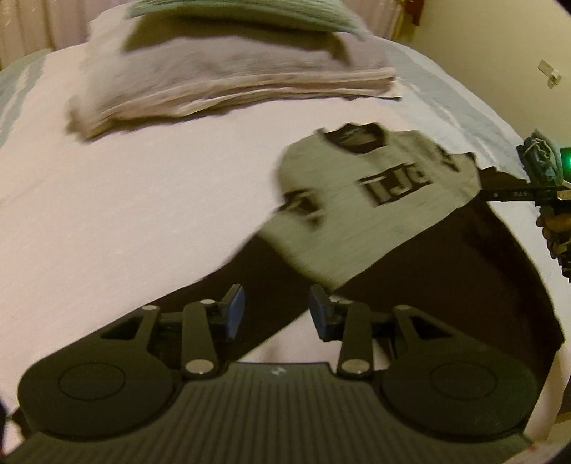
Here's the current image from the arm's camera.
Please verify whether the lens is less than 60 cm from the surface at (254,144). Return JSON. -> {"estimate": true}
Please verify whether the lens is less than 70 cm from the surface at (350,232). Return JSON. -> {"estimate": true}
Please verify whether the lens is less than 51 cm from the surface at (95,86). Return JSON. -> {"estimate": true}
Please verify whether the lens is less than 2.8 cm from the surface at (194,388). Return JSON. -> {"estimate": false}
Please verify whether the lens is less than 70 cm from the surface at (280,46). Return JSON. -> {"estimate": true}
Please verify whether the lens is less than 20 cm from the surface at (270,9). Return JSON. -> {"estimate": false}
